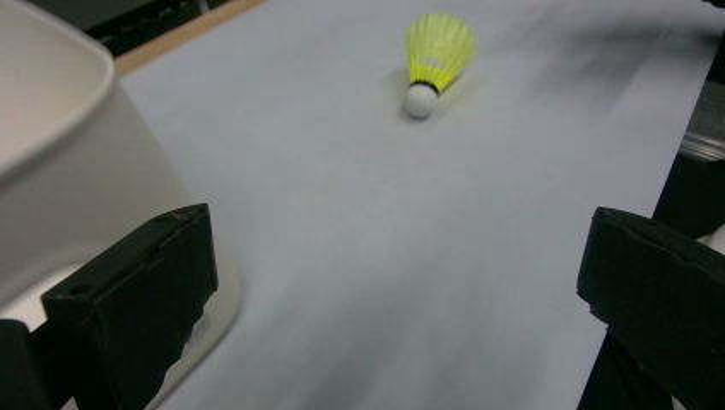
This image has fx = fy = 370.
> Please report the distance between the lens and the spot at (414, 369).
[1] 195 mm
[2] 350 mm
[1] 195 mm
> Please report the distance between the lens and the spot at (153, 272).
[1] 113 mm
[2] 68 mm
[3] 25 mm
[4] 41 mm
[2] 68 mm
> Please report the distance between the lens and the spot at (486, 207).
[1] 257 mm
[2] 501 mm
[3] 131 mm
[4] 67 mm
[1] 257 mm
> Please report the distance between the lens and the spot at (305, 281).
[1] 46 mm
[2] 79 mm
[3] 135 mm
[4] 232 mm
[4] 232 mm
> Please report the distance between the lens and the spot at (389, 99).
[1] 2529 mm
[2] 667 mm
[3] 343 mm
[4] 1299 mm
[3] 343 mm
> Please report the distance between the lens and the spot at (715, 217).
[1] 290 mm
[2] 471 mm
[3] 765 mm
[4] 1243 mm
[1] 290 mm
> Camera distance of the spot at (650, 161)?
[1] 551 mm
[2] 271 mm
[2] 271 mm
